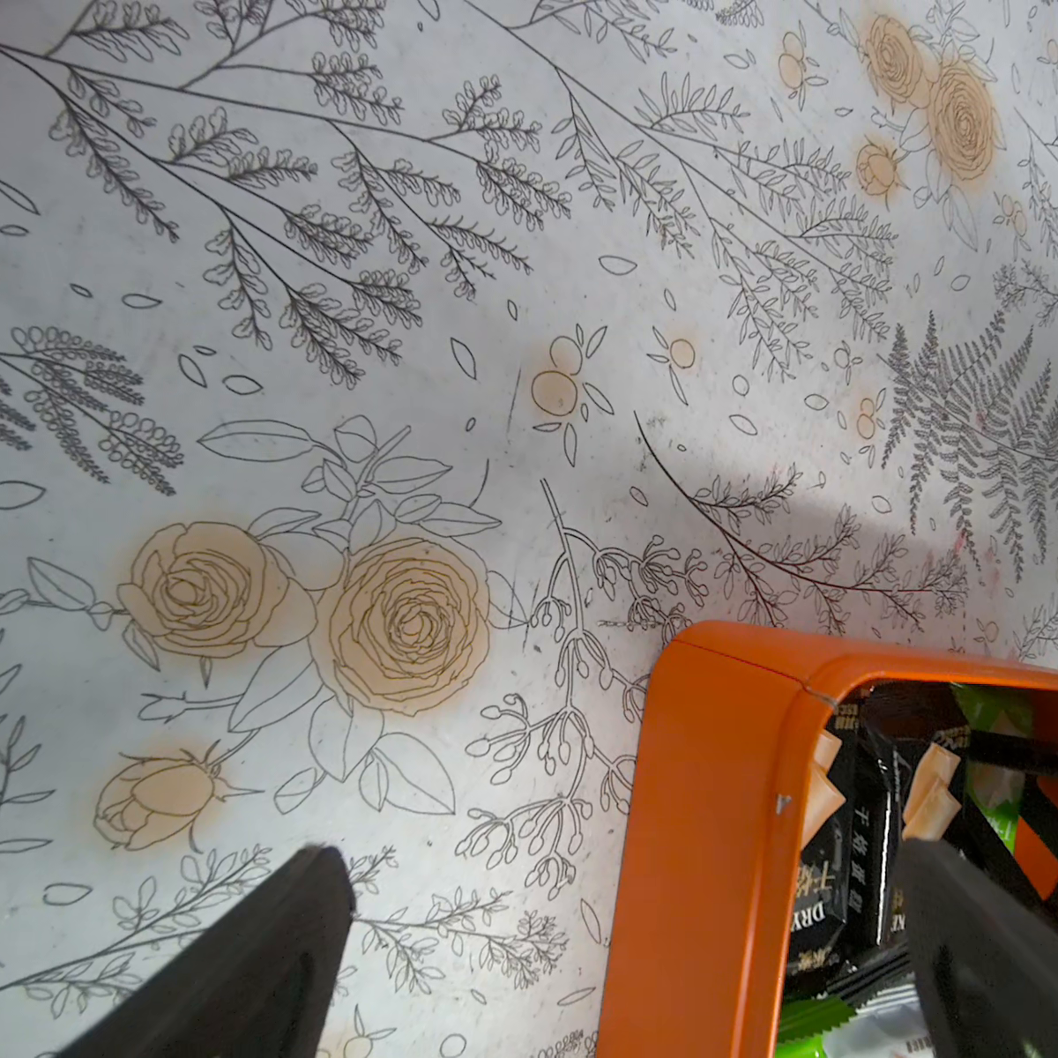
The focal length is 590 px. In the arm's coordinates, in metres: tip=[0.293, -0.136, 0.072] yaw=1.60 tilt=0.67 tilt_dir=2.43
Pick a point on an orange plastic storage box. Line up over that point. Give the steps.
Orange plastic storage box: at (744, 692)
Where the gripper would land: (491, 746)
Offset right in the picture ~ 0.045 m
Offset up in the picture ~ 0.016 m
Picture right, in the arm's axes = (cos(yaw), sin(yaw)) = (cos(1.60), sin(1.60)) = (-0.029, 1.000)
Picture up, in the arm's axes = (-sin(yaw), cos(yaw)) = (-1.000, -0.029)
Move = offset right * picture right + offset up * picture up = 0.045 * (-0.029, 1.000) + 0.016 * (-1.000, -0.029) = (-0.017, 0.045) m
Goal = tip + move = (0.293, -0.136) + (-0.017, 0.045) = (0.276, -0.091) m
Length of the move = sqrt((-0.017)**2 + 0.045**2) = 0.048 m
Lined up to begin with (within 0.02 m)? 0.048 >= 0.02, so no
